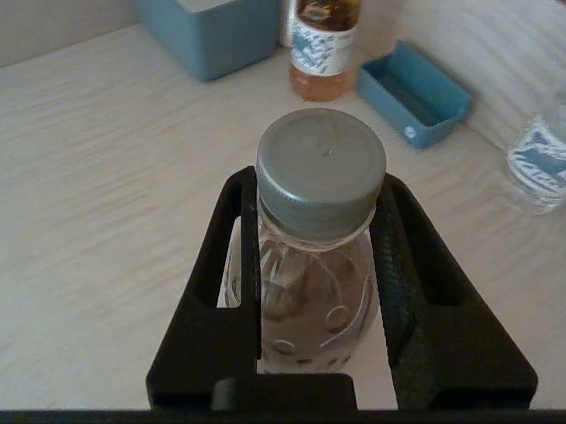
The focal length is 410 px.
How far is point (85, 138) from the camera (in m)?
0.411
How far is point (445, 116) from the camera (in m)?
0.423
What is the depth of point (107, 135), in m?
0.415
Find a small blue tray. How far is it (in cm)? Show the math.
Pixel: (413, 95)
Edge pixels: (386, 121), (438, 67)
Apparent size = √((438 - 386)² + (121 - 67)²) = 75 px
Physical size ≈ 7.7 cm
Distance = focal length · physical size / apparent size = 410 · 7.7 / 75 = 42.1 cm
